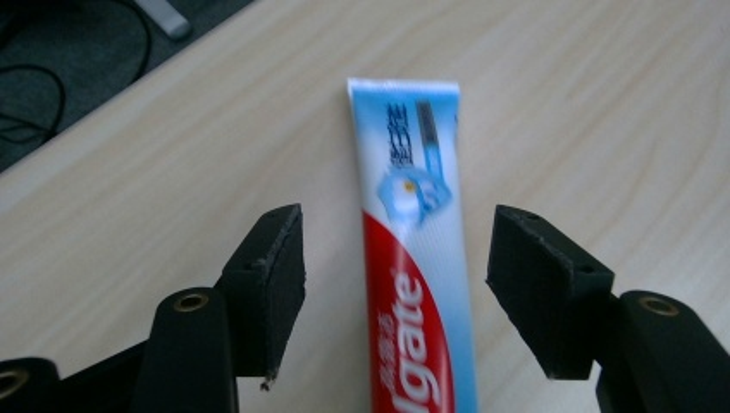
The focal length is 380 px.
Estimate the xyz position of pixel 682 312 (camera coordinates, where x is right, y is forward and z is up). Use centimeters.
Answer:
(5.4, 6.3, -1.8)

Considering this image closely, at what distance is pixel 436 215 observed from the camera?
0.154 metres

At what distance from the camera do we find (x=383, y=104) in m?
0.176

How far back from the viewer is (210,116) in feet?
0.665

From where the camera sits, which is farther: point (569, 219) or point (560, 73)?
point (560, 73)

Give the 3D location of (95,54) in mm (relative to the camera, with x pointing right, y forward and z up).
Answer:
(-774, 1063, 439)

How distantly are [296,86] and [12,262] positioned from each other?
0.537ft

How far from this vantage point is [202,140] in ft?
0.649

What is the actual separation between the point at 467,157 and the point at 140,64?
3.802 ft

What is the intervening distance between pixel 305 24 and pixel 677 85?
210mm

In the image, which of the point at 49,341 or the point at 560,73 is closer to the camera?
the point at 49,341

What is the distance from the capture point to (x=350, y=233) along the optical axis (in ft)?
0.582

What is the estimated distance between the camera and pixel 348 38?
21.8cm

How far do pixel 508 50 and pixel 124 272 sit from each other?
231 millimetres

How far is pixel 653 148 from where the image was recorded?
0.614 feet

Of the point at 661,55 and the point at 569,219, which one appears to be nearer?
the point at 569,219

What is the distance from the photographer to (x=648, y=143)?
0.618 ft

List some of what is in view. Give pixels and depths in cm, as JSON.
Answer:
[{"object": "toothpaste tube", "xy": [419, 284], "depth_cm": 14.0}]
